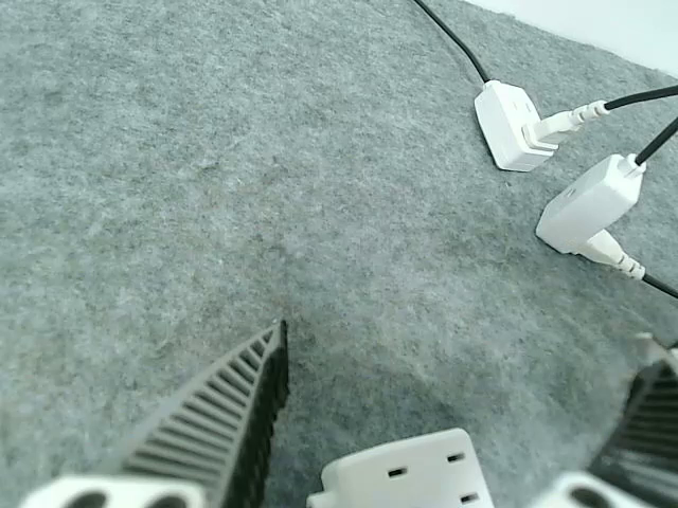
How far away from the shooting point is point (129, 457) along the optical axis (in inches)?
3.11

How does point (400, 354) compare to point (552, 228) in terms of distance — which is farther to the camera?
point (552, 228)

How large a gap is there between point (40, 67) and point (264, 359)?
17.8 centimetres

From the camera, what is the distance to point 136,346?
157 mm

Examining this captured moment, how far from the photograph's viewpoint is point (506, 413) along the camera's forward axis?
193mm

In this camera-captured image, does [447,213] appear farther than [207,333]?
Yes

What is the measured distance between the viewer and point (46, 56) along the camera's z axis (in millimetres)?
207

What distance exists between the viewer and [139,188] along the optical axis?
189mm

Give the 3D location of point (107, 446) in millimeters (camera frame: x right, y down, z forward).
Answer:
(-68, 56, 141)

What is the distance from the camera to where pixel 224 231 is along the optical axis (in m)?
0.19

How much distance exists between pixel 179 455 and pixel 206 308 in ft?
0.31

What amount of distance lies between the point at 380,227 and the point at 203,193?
0.08m

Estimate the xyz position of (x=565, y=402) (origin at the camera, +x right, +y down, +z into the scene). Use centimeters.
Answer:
(9.8, 6.3, 20.6)

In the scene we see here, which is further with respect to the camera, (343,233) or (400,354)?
(343,233)

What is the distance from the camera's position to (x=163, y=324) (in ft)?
0.54

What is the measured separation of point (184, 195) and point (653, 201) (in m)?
0.30

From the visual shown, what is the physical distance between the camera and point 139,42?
232 millimetres
